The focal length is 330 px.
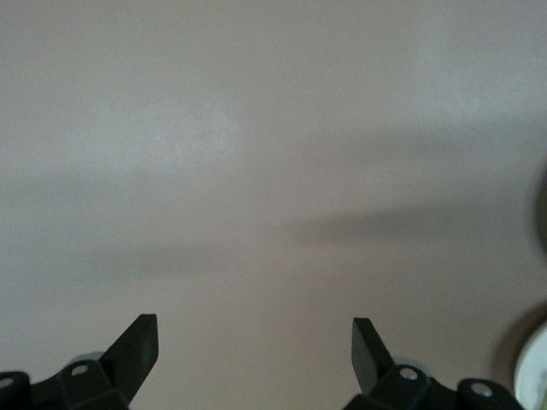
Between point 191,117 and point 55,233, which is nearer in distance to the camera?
point 191,117

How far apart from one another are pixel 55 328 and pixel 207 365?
19.4 cm

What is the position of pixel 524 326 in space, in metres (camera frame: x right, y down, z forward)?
(0.279, 0.133, 0.369)

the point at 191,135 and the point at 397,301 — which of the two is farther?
the point at 397,301

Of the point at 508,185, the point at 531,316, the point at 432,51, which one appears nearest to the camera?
the point at 432,51

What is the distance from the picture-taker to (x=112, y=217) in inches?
14.65

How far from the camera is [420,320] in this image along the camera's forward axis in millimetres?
375

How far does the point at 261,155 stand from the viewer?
0.348m

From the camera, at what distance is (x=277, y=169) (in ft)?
1.147

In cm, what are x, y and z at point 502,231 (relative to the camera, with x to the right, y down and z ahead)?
(24.1, 2.5, 34.9)

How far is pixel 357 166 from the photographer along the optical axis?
34.5 cm

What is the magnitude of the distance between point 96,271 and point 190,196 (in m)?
0.149

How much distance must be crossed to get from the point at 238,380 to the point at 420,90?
0.389 metres

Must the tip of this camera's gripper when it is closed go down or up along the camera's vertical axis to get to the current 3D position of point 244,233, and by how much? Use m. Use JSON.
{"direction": "up", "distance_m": 0.035}

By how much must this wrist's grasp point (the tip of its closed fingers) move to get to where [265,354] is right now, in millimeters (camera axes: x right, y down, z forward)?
(-3, 112, 232)

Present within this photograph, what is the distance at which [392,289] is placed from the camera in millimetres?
370

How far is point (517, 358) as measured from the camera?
37.7 cm

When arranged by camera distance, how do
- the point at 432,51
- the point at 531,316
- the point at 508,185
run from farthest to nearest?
the point at 531,316
the point at 508,185
the point at 432,51

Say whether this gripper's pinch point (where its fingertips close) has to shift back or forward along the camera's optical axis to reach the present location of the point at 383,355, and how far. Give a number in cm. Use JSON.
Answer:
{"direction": "back", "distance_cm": 4.7}

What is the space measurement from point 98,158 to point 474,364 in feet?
1.598

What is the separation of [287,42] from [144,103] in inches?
6.27

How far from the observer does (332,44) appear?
0.323m

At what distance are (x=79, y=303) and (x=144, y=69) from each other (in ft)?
0.931

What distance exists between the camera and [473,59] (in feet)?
1.043

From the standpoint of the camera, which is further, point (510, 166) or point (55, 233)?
point (55, 233)

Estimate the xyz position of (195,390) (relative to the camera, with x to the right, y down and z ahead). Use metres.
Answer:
(-0.102, 0.229, 0.413)

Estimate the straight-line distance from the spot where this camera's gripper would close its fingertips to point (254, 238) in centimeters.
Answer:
20.5
